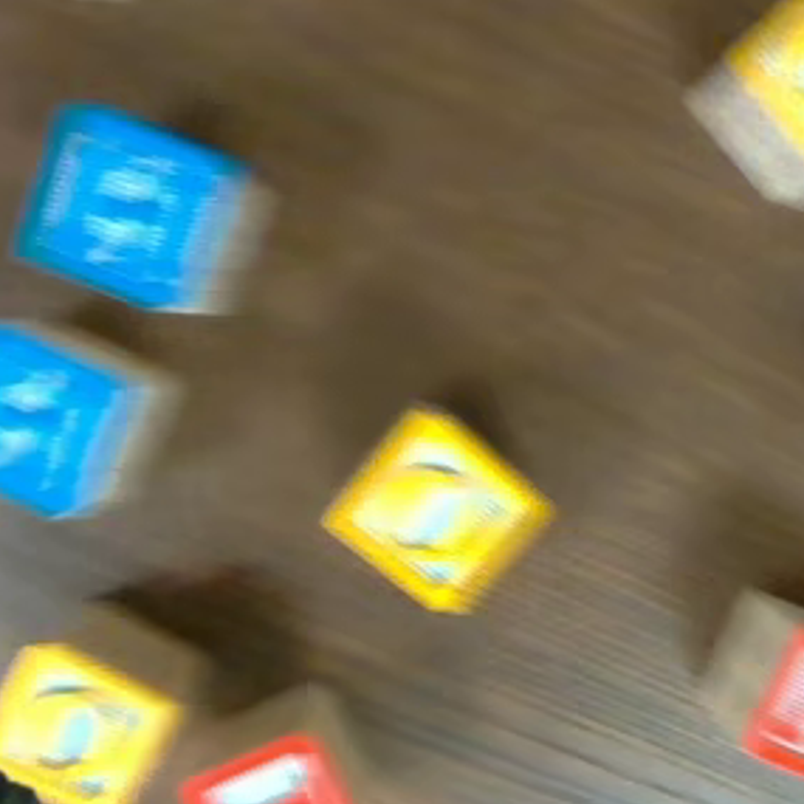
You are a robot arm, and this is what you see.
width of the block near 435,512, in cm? 3.4
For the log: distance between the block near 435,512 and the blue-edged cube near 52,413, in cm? 7.6
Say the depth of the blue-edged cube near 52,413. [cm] 17.4
